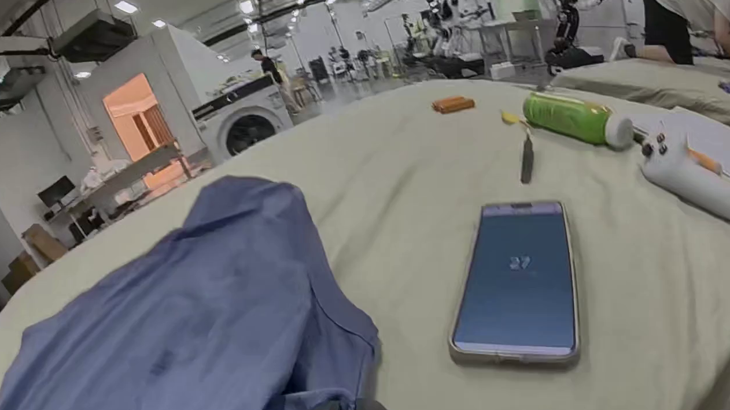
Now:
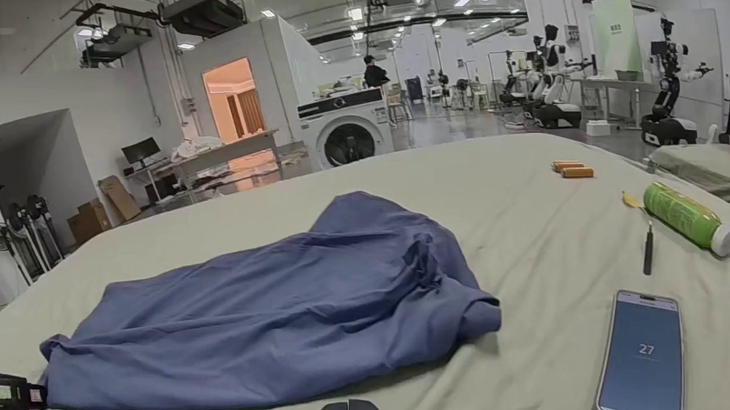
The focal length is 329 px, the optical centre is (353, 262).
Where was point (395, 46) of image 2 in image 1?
[293, 31]
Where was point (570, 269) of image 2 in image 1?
[432, 197]
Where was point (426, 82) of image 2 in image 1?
[328, 61]
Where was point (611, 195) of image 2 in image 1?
[490, 118]
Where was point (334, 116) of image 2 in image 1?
[229, 112]
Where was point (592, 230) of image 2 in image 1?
[462, 154]
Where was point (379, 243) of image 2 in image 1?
[242, 221]
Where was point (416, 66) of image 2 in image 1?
[317, 46]
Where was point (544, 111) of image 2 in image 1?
[446, 65]
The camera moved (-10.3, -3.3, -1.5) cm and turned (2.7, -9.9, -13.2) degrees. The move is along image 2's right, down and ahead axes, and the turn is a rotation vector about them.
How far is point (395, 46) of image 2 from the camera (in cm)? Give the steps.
Match in image 1: (293, 31)
Lens distortion: too large to triangulate
Depth ≈ 701.4 cm
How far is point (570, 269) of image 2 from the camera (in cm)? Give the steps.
Match in image 1: (432, 197)
Lens distortion: too large to triangulate
Depth ≈ 32.9 cm
